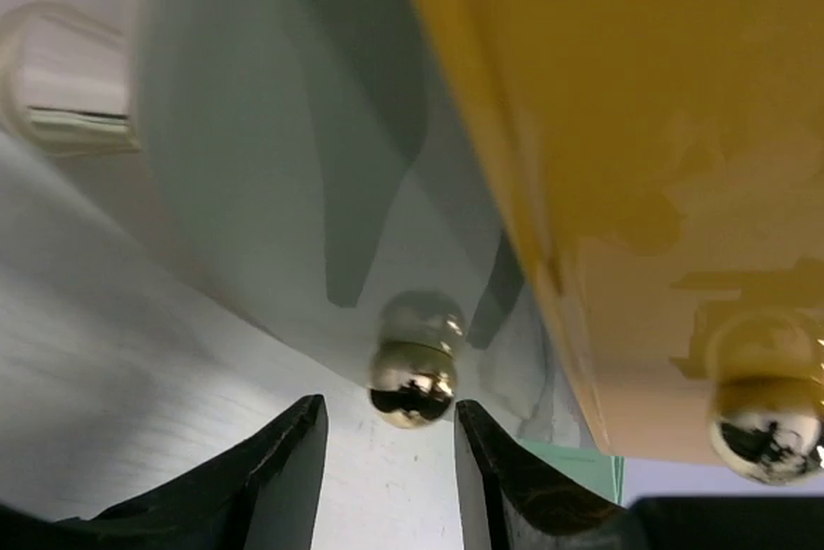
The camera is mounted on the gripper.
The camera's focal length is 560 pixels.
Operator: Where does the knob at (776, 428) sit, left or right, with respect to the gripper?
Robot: Right
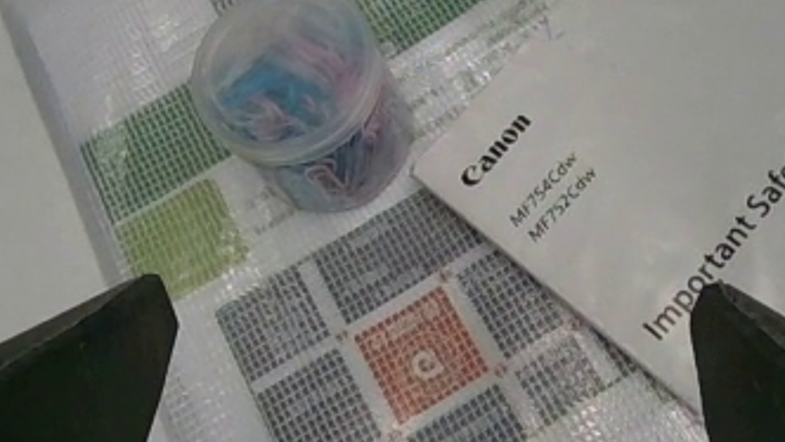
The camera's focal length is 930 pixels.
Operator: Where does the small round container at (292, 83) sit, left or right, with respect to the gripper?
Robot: Left
